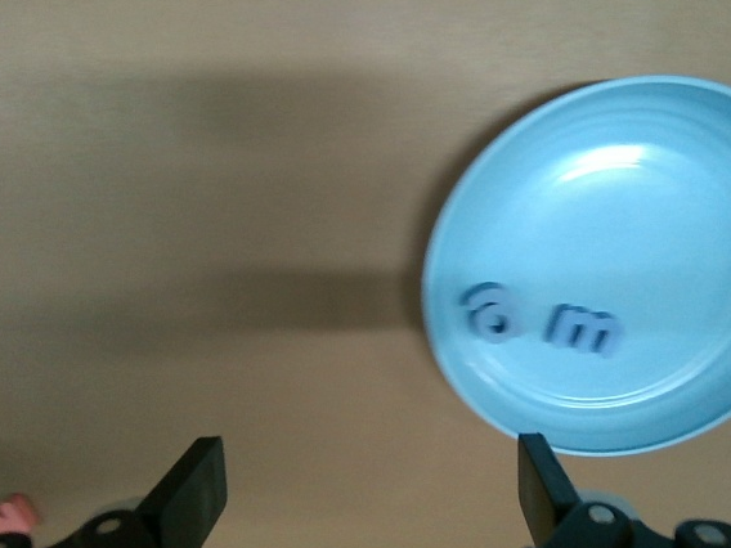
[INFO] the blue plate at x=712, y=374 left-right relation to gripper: right
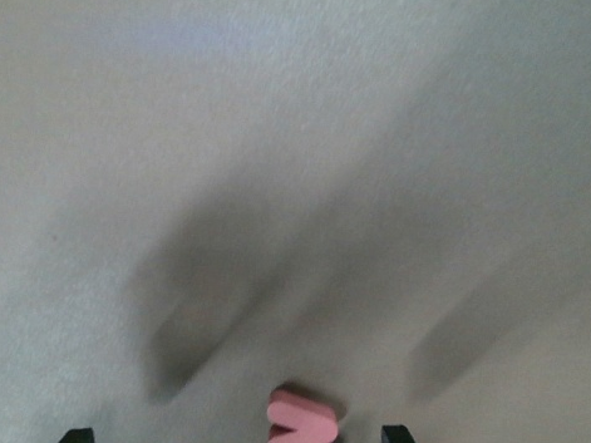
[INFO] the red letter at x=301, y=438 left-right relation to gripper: right
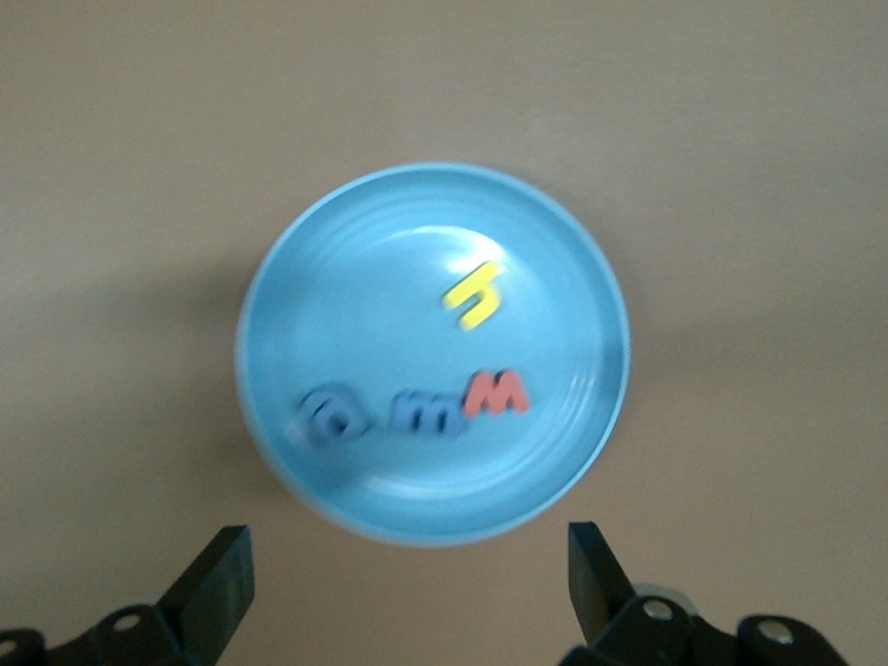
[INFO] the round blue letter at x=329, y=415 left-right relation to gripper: left
